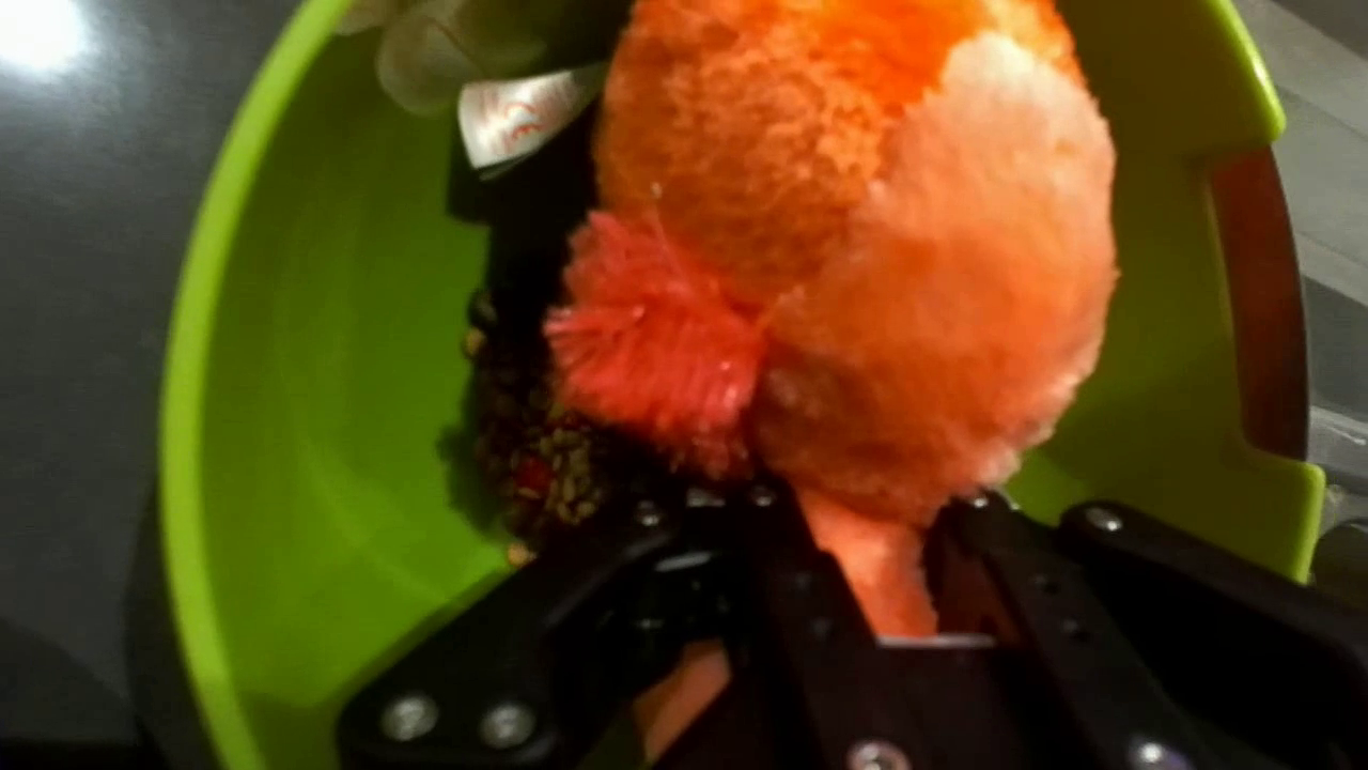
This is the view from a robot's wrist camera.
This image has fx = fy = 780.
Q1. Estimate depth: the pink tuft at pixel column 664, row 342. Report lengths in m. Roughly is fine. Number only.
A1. 0.12

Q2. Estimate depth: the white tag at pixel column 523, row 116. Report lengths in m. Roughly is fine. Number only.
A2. 0.14

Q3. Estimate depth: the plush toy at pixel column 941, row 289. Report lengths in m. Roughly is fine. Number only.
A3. 0.11

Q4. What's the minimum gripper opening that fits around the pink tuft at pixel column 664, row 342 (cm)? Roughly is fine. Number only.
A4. 3

